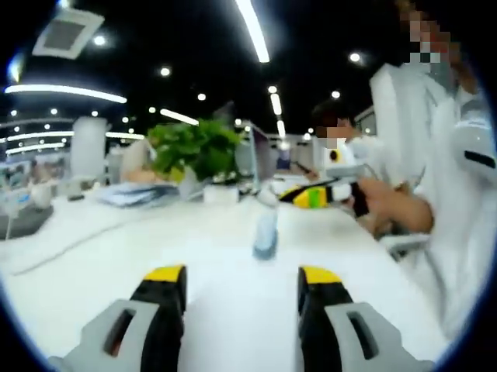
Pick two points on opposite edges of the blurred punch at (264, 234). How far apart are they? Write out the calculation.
Actual size: about 2.7 cm
Opposite edges: (255, 234), (277, 234)
Size in pixels = 277 - 255 = 22 px
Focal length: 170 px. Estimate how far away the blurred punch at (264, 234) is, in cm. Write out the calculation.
Distance from the camera = focal length * actual size / size in pixels = 170 * 2.7 / 22 = 20.9 cm
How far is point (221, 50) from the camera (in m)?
2.098
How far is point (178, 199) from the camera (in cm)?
49.6
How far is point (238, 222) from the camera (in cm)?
33.0
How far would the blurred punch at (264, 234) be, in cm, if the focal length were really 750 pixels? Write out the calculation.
Distance from the camera = focal length * actual size / size in pixels = 750 * 2.7 / 22 = 92.0 cm
